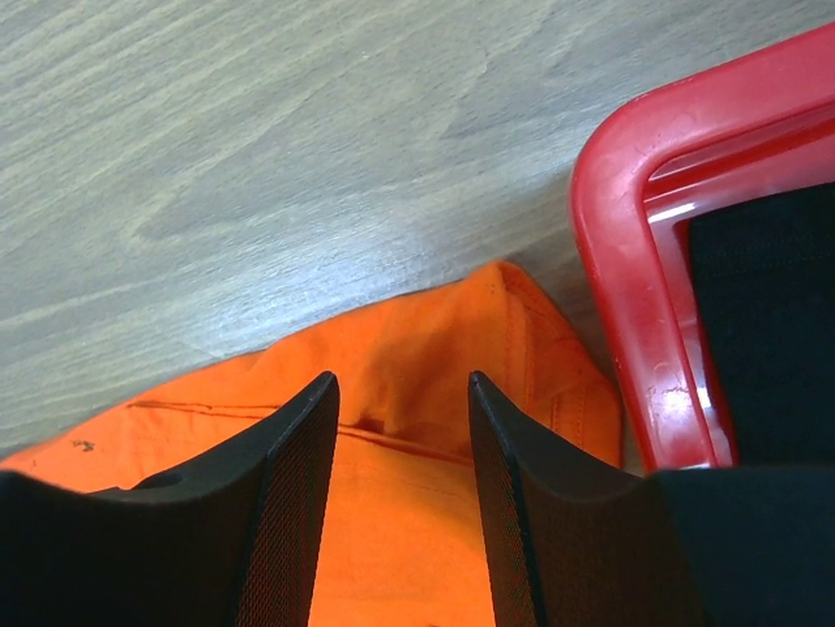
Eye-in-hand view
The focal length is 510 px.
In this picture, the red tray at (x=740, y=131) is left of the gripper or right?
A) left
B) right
B
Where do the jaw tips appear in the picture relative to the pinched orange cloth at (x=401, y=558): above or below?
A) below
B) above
B
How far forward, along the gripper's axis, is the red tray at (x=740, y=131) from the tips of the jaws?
0.007 m
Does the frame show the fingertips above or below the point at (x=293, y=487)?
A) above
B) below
A
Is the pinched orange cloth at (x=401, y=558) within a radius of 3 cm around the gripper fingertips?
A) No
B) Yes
A
